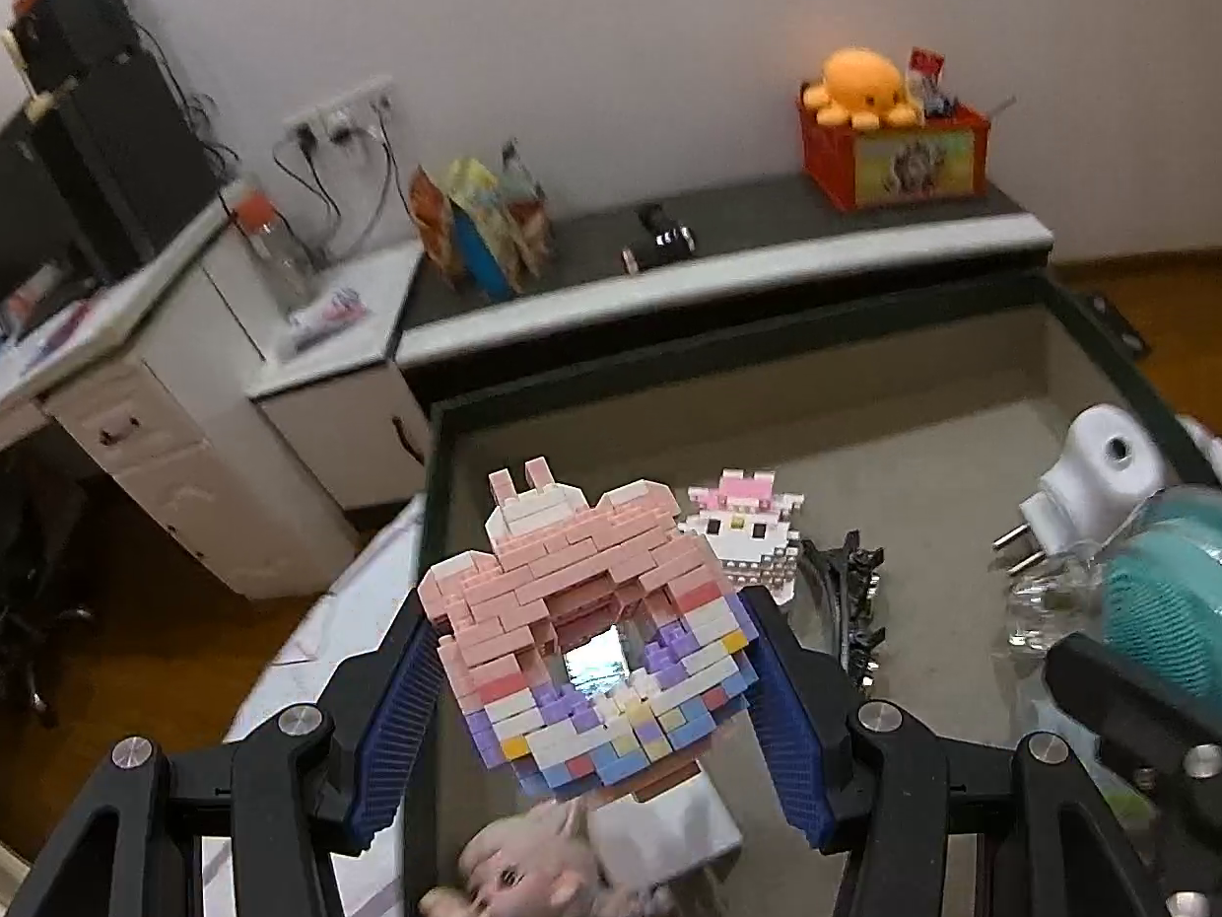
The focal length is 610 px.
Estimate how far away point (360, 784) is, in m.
0.067
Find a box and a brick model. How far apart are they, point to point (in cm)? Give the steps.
Box: at (939, 161), depth ~ 86.1 cm
Brick model: at (567, 570), depth ~ 10.0 cm
Gap in the image plane ~ 82.5 cm
Depth gap = 86.1 - 10.0 = 76.1 cm
Straight-line distance = sqrt(gap in the image plane**2 + depth gap**2) = sqrt(82.5**2 + 76.1**2) = 112.2 cm
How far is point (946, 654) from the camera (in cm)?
17.2
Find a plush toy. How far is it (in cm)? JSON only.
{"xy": [862, 90], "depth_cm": 79.9}
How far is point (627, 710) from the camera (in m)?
0.088
